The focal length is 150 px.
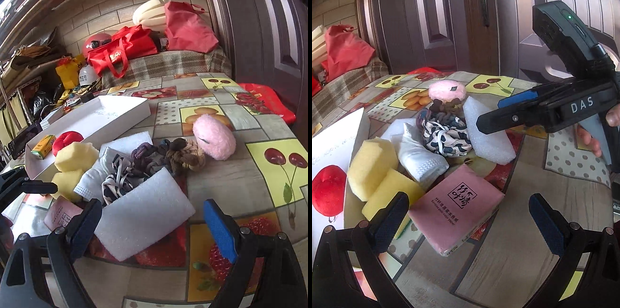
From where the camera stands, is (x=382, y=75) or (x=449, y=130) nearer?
(x=449, y=130)

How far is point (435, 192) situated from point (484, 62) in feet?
1.70

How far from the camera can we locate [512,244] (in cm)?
10.6

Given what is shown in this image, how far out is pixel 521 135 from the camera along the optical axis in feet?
0.65

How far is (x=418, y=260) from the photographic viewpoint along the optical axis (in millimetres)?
101

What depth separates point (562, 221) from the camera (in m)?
0.07

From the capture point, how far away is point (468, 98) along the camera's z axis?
17.6cm

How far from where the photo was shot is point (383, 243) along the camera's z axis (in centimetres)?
6.4

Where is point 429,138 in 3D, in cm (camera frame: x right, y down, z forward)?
(-4.1, -1.7, 16.2)

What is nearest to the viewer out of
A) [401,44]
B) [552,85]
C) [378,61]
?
[552,85]

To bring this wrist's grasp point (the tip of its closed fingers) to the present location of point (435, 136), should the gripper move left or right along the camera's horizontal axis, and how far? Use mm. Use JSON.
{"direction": "left", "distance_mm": 35}

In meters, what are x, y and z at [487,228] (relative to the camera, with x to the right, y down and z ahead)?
(0.019, 0.068, 0.120)

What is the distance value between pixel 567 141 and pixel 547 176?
0.266 ft

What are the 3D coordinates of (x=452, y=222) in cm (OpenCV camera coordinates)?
(-1.0, 5.1, 10.1)

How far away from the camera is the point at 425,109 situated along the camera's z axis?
195 millimetres

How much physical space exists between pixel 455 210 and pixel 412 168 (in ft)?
0.20

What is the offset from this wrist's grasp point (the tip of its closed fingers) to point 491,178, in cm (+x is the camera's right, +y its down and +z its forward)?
(2.5, -0.9, 2.5)

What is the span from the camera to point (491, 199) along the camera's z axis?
0.366ft

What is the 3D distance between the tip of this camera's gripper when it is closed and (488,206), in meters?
0.03

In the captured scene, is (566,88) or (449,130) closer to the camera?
(566,88)

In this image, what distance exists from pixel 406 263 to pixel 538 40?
0.71 metres

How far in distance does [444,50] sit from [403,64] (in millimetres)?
279

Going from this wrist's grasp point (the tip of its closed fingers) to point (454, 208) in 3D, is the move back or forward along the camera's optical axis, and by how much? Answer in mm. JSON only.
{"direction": "back", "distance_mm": 22}

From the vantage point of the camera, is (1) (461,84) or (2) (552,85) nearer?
(2) (552,85)

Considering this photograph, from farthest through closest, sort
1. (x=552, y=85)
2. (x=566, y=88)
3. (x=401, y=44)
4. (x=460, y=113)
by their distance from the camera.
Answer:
(x=401, y=44), (x=460, y=113), (x=552, y=85), (x=566, y=88)

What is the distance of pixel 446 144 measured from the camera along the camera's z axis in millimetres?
152

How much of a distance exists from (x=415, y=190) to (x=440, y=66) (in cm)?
80.1
